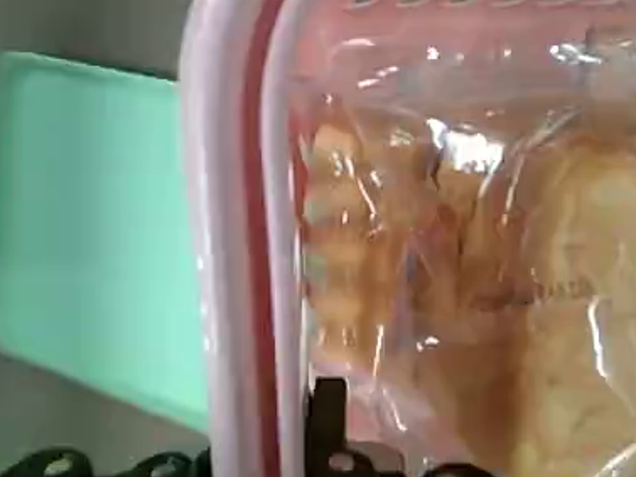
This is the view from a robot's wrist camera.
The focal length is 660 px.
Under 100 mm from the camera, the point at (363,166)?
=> no
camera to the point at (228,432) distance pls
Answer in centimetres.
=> It's about 10.3 cm away.
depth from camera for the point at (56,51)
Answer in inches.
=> Close to 21.3 in.
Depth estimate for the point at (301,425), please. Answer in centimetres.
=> Depth: 10.8 cm.
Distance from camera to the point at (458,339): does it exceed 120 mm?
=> yes
